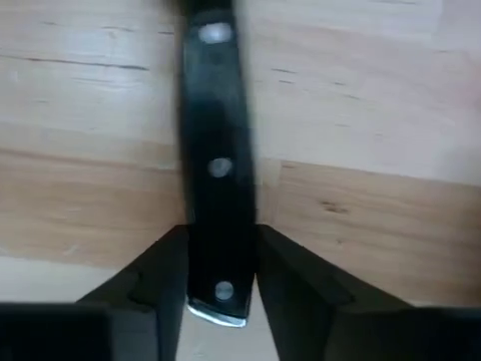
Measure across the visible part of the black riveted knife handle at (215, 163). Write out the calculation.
True size ≈ 2.0 cm
Edges: (183, 165), (252, 161)
Apparent size = sqrt((252 - 183)^2 + (165 - 161)^2) = 69 px
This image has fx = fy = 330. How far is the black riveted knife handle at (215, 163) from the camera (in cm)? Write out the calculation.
Depth = focal length * true size / apparent size = 330 * 2.0 / 69 = 9.6 cm
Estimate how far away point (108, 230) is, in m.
0.105
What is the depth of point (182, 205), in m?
0.105
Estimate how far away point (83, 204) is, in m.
0.104
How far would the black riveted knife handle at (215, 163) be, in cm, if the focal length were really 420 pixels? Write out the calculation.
Depth = focal length * true size / apparent size = 420 * 2.0 / 69 = 12.2 cm
